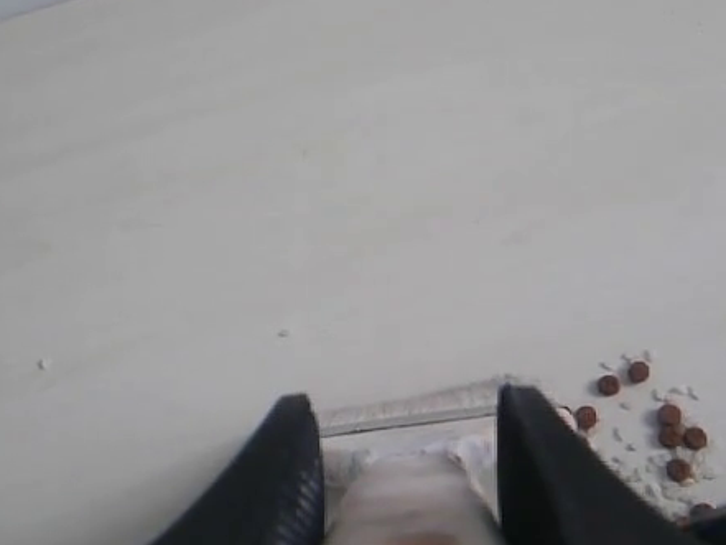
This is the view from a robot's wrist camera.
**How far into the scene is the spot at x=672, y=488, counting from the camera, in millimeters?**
Roughly 281 millimeters

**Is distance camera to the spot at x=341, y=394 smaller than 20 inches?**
Yes

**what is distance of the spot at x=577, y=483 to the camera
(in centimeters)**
Roughly 8.8 centimeters

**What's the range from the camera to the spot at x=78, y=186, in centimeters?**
Roughly 37.6 centimeters

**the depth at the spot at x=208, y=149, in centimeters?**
Roughly 37.3 centimeters

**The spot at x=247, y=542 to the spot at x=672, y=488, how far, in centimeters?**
Roughly 23.8 centimeters

